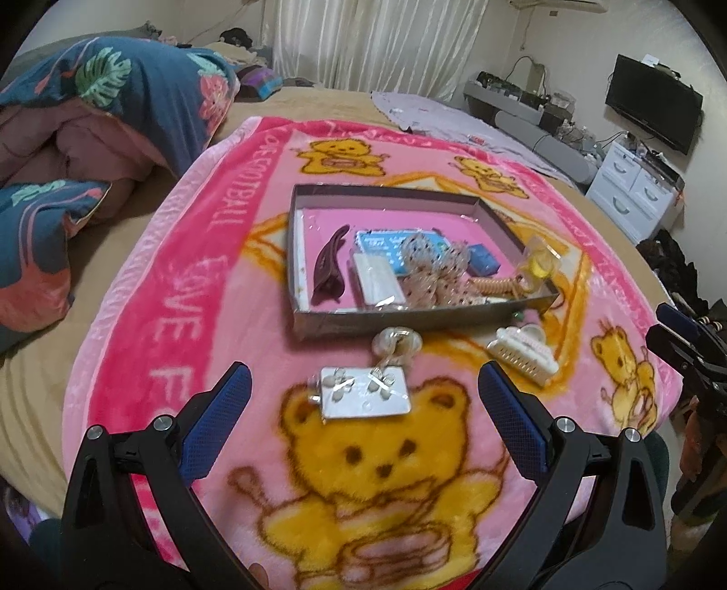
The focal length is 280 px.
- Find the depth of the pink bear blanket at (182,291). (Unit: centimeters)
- 25.0 cm
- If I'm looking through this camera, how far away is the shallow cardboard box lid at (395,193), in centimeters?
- 39.8 cm
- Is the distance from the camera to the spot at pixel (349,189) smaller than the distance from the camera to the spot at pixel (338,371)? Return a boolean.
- False
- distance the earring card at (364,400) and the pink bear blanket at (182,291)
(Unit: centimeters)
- 21.3 cm
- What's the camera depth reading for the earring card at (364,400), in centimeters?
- 19.1 cm
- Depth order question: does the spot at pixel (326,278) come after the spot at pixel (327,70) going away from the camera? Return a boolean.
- False
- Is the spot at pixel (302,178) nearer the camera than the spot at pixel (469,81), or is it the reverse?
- The spot at pixel (302,178)
